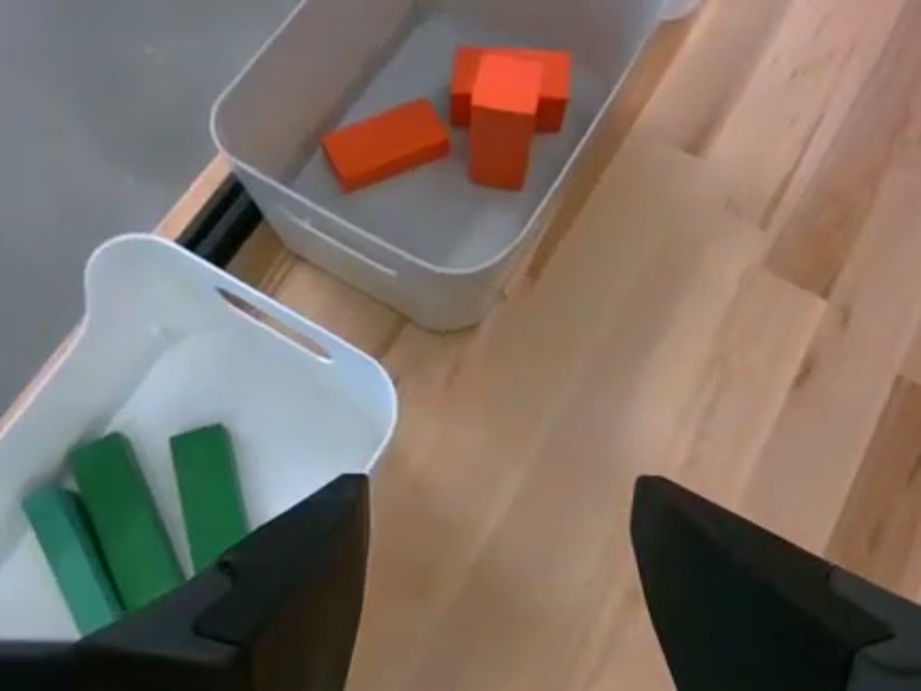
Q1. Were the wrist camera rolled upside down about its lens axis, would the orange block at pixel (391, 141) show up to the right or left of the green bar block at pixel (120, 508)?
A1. Left.

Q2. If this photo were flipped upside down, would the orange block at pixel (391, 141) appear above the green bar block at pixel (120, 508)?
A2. No.

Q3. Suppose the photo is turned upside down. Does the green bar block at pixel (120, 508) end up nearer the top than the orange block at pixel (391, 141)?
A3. Yes.

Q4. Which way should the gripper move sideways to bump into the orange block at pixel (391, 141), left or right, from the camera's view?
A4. Left.

